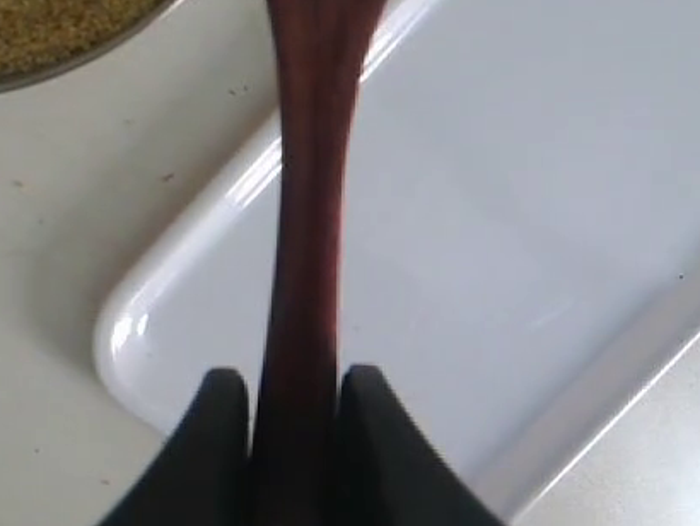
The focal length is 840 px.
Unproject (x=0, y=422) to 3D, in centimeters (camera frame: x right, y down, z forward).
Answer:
(-11.1, 5.1, 26.5)

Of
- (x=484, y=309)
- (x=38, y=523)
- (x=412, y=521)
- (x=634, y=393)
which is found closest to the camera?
(x=412, y=521)

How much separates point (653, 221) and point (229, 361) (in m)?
0.168

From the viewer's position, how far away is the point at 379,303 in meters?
0.298

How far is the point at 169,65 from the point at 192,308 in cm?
7.9

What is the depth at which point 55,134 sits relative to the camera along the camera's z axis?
23.5cm

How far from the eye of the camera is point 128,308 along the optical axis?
0.851 feet

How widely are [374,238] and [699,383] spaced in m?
0.174

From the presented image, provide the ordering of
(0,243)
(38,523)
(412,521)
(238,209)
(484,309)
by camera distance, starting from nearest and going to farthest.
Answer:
(412,521) → (0,243) → (238,209) → (38,523) → (484,309)

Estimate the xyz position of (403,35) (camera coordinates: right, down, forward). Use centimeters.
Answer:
(1.7, -7.1, 26.1)

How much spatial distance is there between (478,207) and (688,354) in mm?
130

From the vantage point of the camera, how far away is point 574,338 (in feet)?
1.110

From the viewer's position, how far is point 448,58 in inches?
10.62

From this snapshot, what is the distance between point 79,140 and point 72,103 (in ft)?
0.037

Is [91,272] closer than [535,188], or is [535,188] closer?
[91,272]

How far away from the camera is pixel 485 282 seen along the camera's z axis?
0.311 meters

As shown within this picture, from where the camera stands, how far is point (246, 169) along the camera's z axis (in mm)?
255

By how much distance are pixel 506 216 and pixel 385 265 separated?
0.156 feet

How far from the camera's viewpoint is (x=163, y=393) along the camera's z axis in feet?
0.917

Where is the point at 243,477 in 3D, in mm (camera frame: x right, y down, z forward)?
(-13, 27, 106)

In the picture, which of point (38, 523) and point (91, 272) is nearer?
point (91, 272)

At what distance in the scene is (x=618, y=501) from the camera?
1.265 feet

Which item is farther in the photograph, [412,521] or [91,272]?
[91,272]
